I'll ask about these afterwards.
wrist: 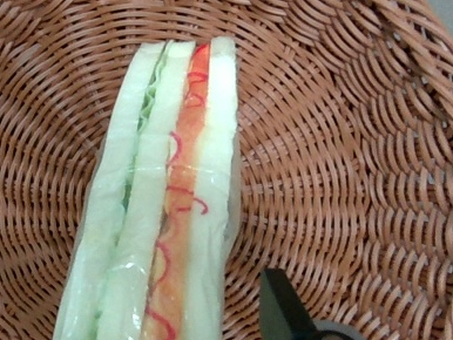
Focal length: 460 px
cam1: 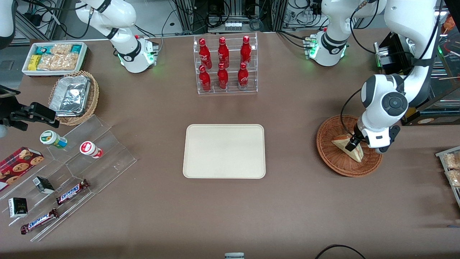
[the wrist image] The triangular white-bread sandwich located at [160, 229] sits 2.6cm from the gripper's fingertips.
